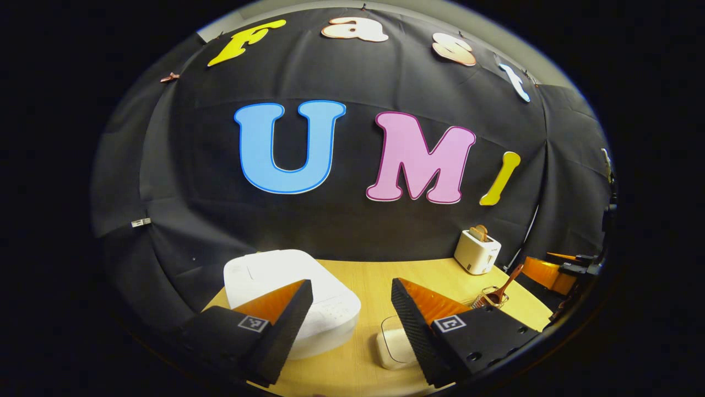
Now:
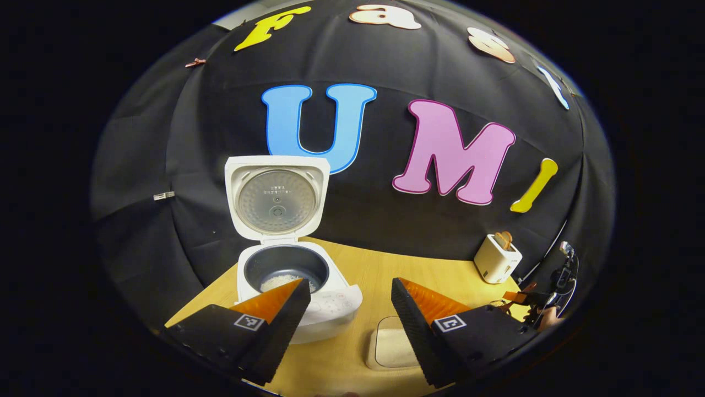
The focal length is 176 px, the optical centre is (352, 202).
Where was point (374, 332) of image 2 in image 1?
[379, 334]
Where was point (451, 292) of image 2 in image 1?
[440, 288]
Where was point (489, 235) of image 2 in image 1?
[464, 230]
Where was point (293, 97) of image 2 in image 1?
[266, 115]
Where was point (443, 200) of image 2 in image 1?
[415, 204]
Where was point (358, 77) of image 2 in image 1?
[328, 93]
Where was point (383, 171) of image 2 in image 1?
[356, 182]
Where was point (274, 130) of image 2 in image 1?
[247, 150]
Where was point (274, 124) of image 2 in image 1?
[247, 144]
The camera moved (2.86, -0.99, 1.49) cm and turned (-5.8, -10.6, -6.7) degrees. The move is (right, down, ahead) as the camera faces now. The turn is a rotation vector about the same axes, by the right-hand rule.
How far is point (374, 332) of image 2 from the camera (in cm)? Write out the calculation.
In image 1: (379, 334)
Lens distortion: too large to triangulate
Depth by eye ≈ 33.0 cm
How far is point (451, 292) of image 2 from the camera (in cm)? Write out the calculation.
In image 1: (440, 288)
Lens distortion: too large to triangulate
Depth by eye ≈ 47.3 cm
